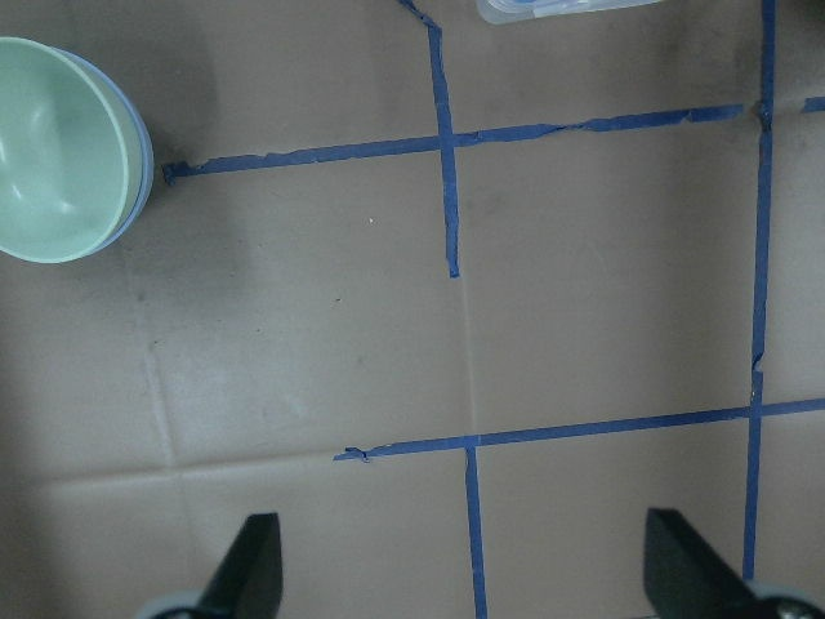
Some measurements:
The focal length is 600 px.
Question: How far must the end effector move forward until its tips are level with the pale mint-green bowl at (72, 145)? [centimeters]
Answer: 27.6

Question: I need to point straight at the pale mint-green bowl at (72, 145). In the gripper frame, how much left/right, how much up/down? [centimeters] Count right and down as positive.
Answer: -25.5, -15.0

